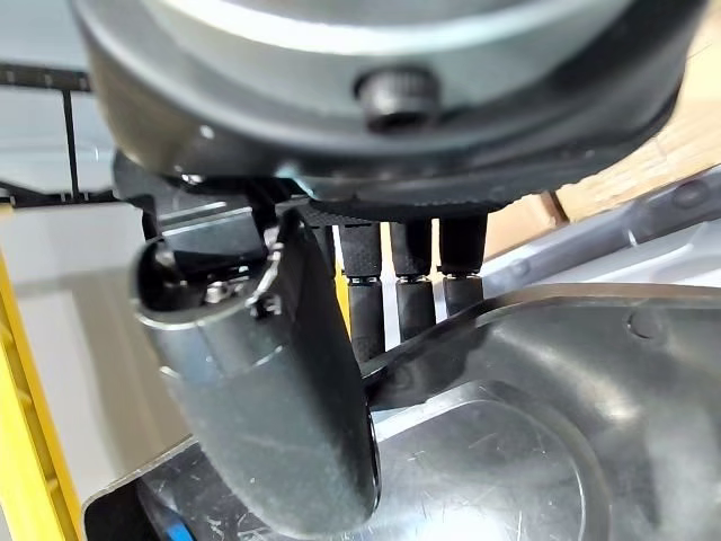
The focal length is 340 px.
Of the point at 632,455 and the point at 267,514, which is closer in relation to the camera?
the point at 267,514

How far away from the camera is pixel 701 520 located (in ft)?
0.351

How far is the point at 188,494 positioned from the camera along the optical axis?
17.1 cm

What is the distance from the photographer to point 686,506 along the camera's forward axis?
110 mm

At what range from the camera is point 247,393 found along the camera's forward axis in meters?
0.064

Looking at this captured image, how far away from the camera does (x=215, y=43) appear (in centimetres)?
4.8

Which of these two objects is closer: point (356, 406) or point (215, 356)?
point (215, 356)

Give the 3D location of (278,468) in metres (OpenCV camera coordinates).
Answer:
(-0.017, 0.040, 0.073)

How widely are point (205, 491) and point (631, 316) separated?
0.196 m

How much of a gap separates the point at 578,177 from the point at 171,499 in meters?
0.218

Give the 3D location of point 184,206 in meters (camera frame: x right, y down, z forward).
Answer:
(-0.031, -0.013, 0.062)

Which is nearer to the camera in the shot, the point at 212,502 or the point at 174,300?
the point at 174,300

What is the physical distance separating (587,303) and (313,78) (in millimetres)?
110

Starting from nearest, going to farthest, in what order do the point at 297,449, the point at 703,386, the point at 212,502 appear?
the point at 297,449, the point at 703,386, the point at 212,502

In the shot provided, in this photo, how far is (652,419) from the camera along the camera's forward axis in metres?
0.118

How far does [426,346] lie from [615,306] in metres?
0.064

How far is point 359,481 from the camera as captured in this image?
85 mm

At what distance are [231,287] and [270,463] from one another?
0.039 metres

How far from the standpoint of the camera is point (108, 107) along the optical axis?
0.193 ft

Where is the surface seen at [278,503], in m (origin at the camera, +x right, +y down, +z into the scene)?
(-0.018, 0.050, 0.078)

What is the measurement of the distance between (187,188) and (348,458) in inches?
2.68

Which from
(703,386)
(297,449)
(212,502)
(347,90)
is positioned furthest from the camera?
(212,502)

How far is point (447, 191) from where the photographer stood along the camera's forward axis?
0.069 metres
